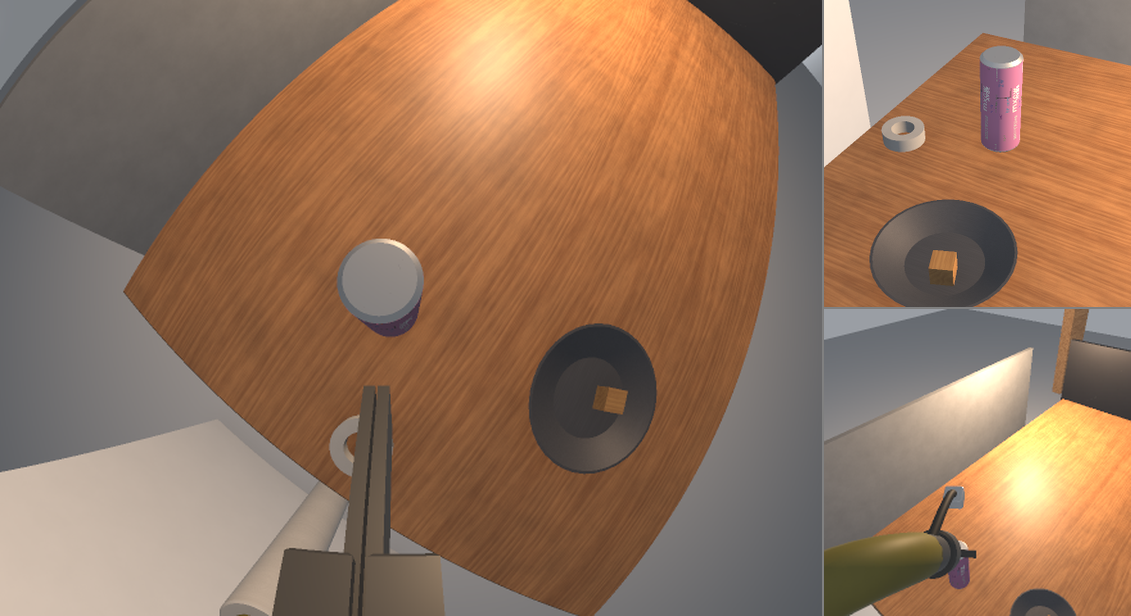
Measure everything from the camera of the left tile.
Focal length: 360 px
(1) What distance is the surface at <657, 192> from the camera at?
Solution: 0.367 metres
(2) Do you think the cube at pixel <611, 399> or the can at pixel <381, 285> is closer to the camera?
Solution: The can
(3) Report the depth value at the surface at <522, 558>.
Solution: 0.305 metres
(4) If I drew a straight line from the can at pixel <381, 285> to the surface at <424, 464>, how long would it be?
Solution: 0.202 metres
